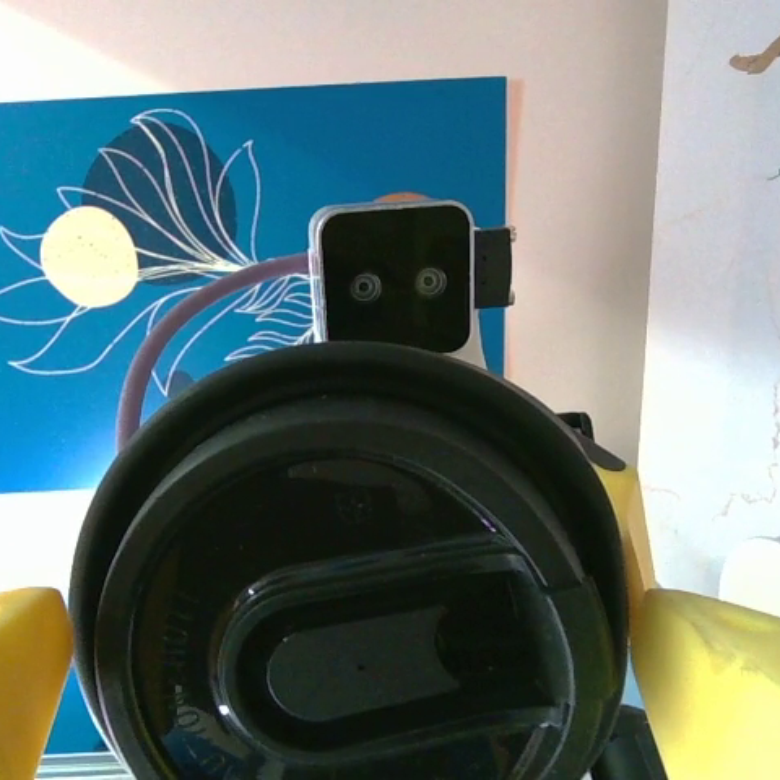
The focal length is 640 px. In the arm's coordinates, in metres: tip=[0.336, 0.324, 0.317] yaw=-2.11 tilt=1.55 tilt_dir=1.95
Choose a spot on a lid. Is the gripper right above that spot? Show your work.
Lid: at (346, 551)
Going straight down, the gripper lands at: (352, 618)
Error right in the picture ≈ -0.010 m
Error up in the picture ≈ 0.013 m
Picture right, in the arm's axes = (cos(yaw), sin(yaw)) = (cos(-2.11), sin(-2.11)) = (-0.513, -0.858)
Picture up, in the arm's axes = (-sin(yaw), cos(yaw)) = (0.858, -0.513)
Move = error right × picture right + error up × picture up = -0.010 × (-0.513, -0.858) + 0.013 × (0.858, -0.513) = (0.016, 0.002) m
New position = tip + move = (0.336, 0.324) + (0.016, 0.002) = (0.352, 0.326) m
Length of the move = √(0.016² + 0.002²) = 0.016 m
Lined up (within 0.02 m)? 0.016 < 0.02, so yes
